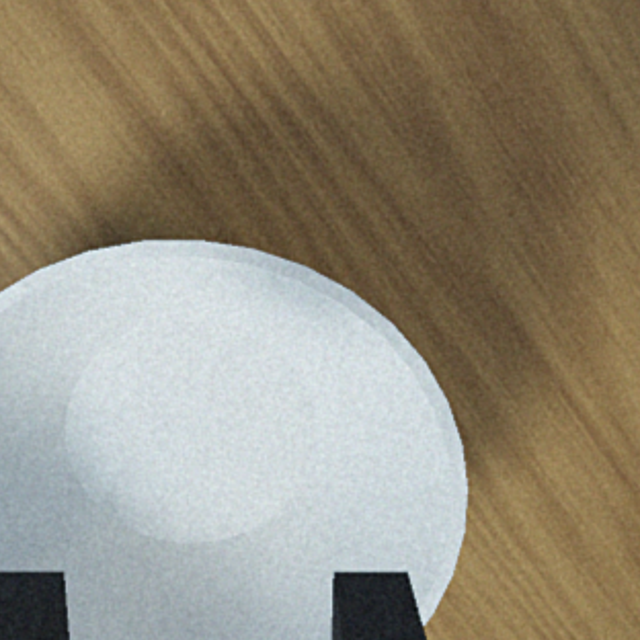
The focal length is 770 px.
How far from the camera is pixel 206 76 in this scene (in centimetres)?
16.3

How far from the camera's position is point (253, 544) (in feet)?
0.650

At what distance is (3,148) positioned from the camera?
0.538 ft

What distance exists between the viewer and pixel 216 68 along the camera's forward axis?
6.42 inches

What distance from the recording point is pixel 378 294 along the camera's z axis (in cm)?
18.5

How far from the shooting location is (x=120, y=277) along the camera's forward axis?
0.156m

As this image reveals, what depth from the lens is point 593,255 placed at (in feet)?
0.615

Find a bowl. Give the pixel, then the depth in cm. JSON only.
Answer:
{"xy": [179, 478], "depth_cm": 19.2}

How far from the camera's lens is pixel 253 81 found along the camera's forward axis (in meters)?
0.165
